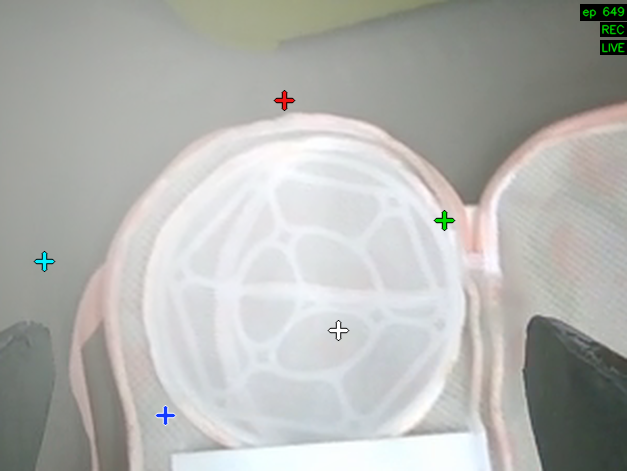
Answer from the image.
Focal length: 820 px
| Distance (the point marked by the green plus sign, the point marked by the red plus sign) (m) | 0.104 |
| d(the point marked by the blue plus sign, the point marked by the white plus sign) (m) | 0.087 |
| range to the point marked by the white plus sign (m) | 0.378 |
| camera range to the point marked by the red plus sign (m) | 0.418 |
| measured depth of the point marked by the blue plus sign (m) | 0.356 |
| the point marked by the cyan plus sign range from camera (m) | 0.387 |
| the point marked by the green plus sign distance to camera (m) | 0.385 |
